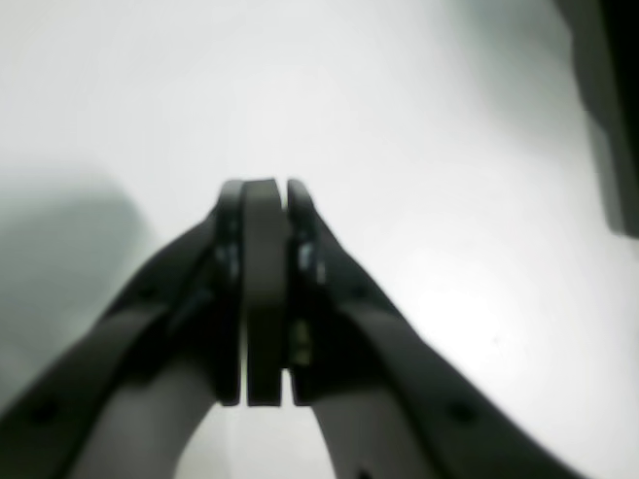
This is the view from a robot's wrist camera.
Prompt: Guess how far the surface at (362, 49) is from the lens. Reply in plain English.
Response: That's 17.4 centimeters.

Prompt: Need to know if the surface at (73, 141) is further from the camera than the surface at (467, 36). Write 1 for yes and 0 for no.
Response: 0

Prompt: Camera-to-surface at (98, 8) range? Reply in plain English.
Response: About 15.5 centimeters from the camera.

Prompt: What distance separates the surface at (51, 346) from the surface at (467, 36)? Reply in plain English.
Response: Just about 16.6 centimeters.

Prompt: Camera distance of the surface at (133, 257)? Reply in plain English.
Response: That's 15.4 centimeters.

Prompt: Range to the surface at (408, 375)? Reply in plain English.
Response: It's 7.0 centimeters away.

Prompt: Estimate, in the real 3D scene, the distance from the surface at (98, 8) to the surface at (408, 375). Reply in plain English.
Response: Around 14.7 centimeters, point to point.

